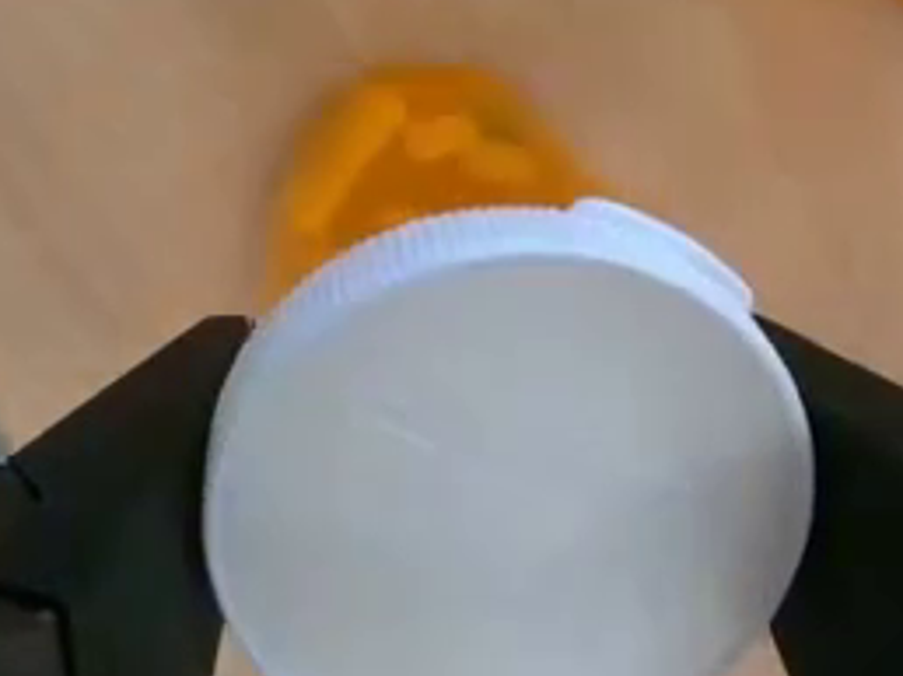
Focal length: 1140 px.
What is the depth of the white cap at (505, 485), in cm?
8.1
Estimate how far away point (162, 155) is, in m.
0.138
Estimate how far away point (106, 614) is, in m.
0.063
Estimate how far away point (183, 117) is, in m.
0.137
